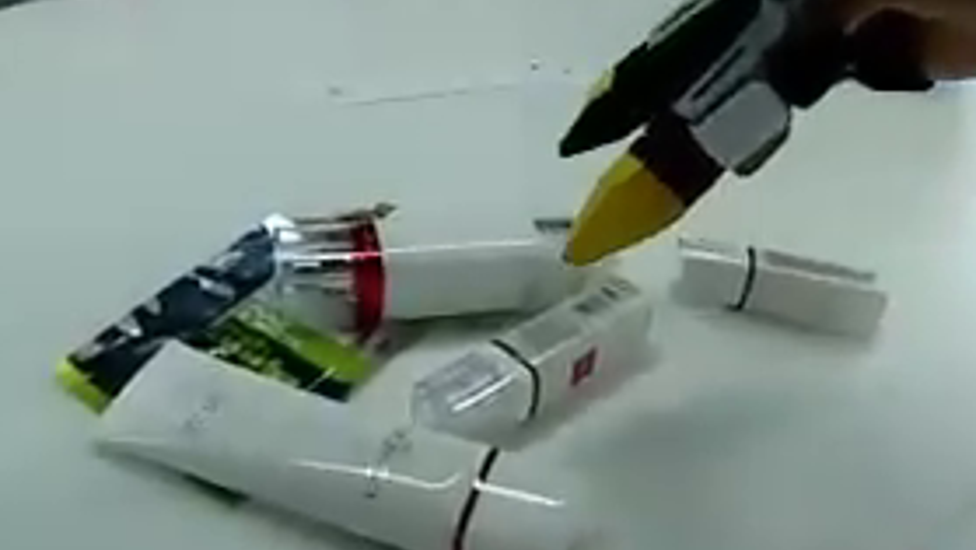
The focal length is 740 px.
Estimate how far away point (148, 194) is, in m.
0.437
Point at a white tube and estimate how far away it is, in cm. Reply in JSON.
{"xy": [435, 495], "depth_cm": 23.4}
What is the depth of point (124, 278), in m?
0.362
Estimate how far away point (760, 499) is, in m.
0.276
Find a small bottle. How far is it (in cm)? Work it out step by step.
Location: (575, 348)
Endpoints: (515, 330), (556, 407)
Apparent size = √((556 - 515)² + (407 - 330)²) = 87 px
Physical size ≈ 3.6 cm
Distance = focal length × physical size / apparent size = 740 × 3.6 / 87 = 30.6 cm
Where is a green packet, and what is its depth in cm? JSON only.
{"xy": [218, 310], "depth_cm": 33.8}
